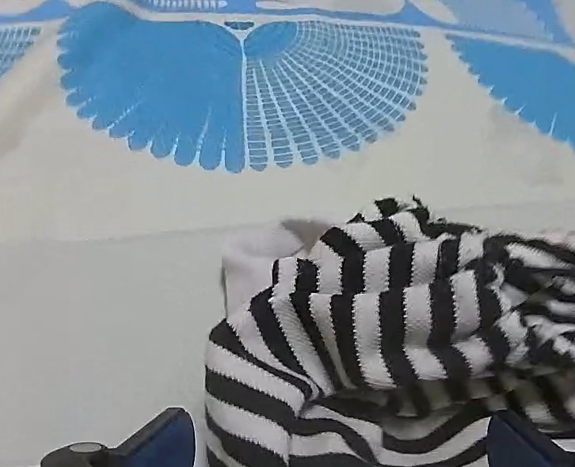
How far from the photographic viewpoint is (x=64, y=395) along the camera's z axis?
0.746ft

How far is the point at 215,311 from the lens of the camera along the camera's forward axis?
0.867ft

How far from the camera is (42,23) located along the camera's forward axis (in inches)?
14.80

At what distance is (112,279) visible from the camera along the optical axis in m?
0.27

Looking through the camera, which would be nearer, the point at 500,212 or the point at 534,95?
the point at 500,212

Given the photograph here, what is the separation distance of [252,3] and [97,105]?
16.2 centimetres

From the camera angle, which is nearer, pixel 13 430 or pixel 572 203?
pixel 13 430

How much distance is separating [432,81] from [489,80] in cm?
5.2

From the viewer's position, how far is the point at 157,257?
10.90 inches

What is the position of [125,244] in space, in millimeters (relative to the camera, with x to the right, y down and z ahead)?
(-78, 4, 279)

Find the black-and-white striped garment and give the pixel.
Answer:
(520, 350)

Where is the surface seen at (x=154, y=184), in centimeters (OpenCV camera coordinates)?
(-7.0, -2.6, 30.4)

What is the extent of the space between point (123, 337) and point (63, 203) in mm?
83

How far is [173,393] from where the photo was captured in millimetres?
237

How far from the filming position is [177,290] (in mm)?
268

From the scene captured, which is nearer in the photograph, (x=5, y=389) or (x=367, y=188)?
(x=5, y=389)

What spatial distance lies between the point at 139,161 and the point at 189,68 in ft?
0.29

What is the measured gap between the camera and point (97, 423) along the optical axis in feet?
0.73
